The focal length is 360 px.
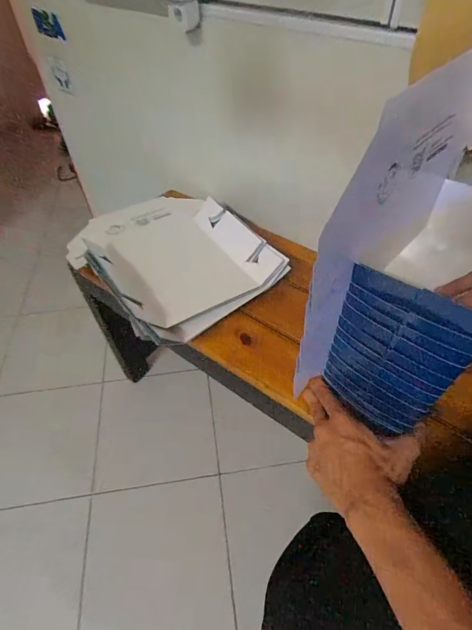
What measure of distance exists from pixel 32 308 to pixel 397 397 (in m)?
1.120

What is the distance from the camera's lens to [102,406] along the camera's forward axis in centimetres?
96.0

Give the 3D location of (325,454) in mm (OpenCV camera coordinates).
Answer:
(97, 151, 389)

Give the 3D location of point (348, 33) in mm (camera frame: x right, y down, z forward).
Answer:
(135, -337, 429)

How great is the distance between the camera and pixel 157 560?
770 mm

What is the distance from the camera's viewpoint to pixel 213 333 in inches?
22.00

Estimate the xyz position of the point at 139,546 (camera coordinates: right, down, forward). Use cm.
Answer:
(-21.0, 50.5, 78.0)

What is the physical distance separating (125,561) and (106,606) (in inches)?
3.13

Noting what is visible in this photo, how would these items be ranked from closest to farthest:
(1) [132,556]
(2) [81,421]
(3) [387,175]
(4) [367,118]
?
1. (3) [387,175]
2. (4) [367,118]
3. (1) [132,556]
4. (2) [81,421]

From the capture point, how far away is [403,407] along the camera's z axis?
36.5 centimetres

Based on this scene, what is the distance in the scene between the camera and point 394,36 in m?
0.411

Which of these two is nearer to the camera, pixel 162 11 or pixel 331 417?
pixel 331 417

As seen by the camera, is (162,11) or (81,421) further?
(81,421)

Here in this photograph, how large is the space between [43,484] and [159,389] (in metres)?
0.342

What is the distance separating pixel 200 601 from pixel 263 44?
3.235 ft

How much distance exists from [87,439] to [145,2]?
89.7 cm

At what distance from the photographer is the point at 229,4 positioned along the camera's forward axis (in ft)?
1.612

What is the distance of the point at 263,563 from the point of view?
2.531 ft

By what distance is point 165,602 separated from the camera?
706 mm

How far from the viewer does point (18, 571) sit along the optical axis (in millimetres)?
737

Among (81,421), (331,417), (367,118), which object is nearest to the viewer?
(331,417)

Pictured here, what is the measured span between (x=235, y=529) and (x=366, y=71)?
896 millimetres

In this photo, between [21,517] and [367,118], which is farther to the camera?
[21,517]
